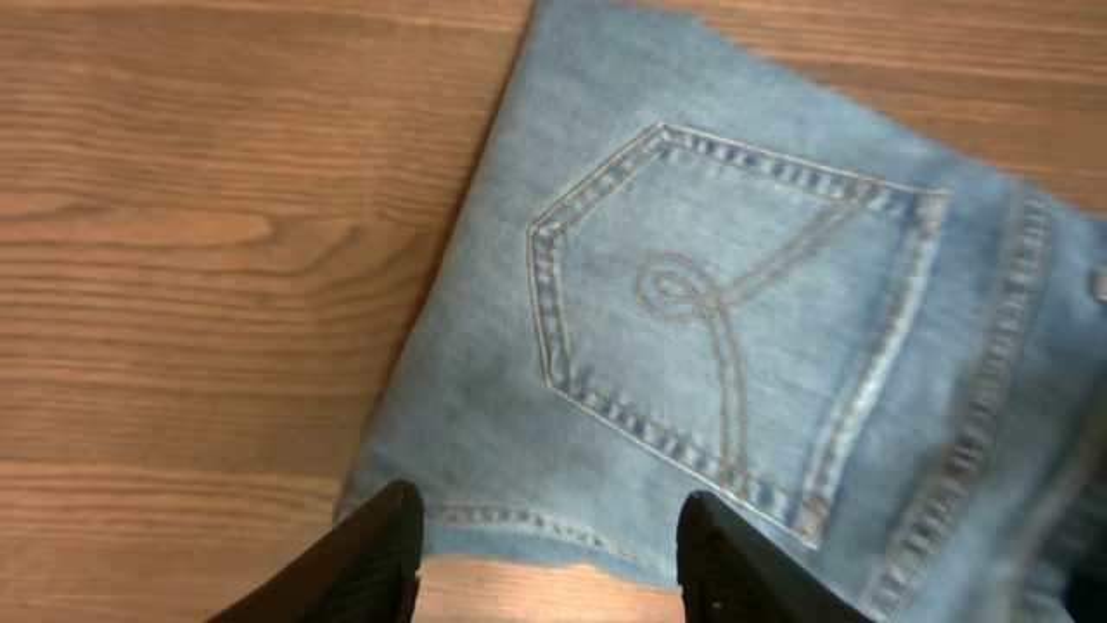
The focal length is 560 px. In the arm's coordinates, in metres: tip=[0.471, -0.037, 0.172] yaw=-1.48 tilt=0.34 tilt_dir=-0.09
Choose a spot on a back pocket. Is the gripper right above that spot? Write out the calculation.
Back pocket: at (732, 258)
Spot straight below the gripper: (528, 343)
Gap right in the picture ≈ 0.095 m
Gap up in the picture ≈ 0.040 m
Picture right, in the arm's axes = (cos(yaw), sin(yaw)) = (cos(-1.48), sin(-1.48)) = (0.091, -0.996)
Picture up, in the arm's axes = (-sin(yaw), cos(yaw)) = (0.996, 0.091)
Move = gap right × picture right + gap up × picture up = 0.095 × (0.091, -0.996) + 0.040 × (0.996, 0.091) = (0.048, -0.091) m
Target = tip + move = (0.471, -0.037) + (0.048, -0.091) = (0.519, -0.128) m
Distance to move = √(0.048² + (-0.091)²) = 0.103 m
Lined up (within 0.02 m)? 0.103 ≥ 0.02, so no
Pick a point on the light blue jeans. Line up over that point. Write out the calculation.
Light blue jeans: at (767, 310)
Spot straight below the gripper: (528, 343)
Gap right in the picture ≈ 0.113 m
Gap up in the picture ≈ 0.016 m
Picture right, in the arm's axes = (cos(yaw), sin(yaw)) = (cos(-1.48), sin(-1.48)) = (0.091, -0.996)
Picture up, in the arm's axes = (-sin(yaw), cos(yaw)) = (0.996, 0.091)
Move = gap right × picture right + gap up × picture up = 0.113 × (0.091, -0.996) + 0.016 × (0.996, 0.091) = (0.026, -0.111) m
Target = tip + move = (0.471, -0.037) + (0.026, -0.111) = (0.497, -0.148) m
Distance to move = √(0.026² + (-0.111)²) = 0.114 m
Already lined up (within 0.02 m)? 0.114 ≥ 0.02, so no
